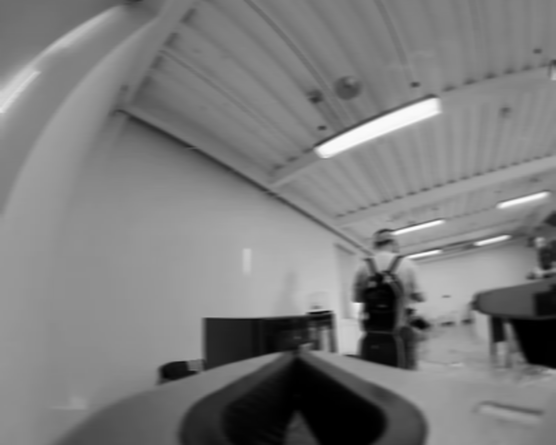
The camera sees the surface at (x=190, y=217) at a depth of 186 cm.
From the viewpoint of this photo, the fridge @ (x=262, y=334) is 49 cm away.
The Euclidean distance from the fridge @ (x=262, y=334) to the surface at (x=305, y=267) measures 255 cm.
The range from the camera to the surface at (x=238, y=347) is 54 cm.
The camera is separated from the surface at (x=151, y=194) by 163 cm.
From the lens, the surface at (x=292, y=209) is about 319 cm away.
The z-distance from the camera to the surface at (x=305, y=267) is 297 cm.
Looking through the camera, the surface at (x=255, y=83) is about 163 cm away.
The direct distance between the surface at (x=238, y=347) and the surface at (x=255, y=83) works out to 195 cm.
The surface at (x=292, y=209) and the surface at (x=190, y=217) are 172 cm apart.
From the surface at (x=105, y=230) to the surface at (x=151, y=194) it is 51 cm.
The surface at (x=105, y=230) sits 126 cm from the camera.
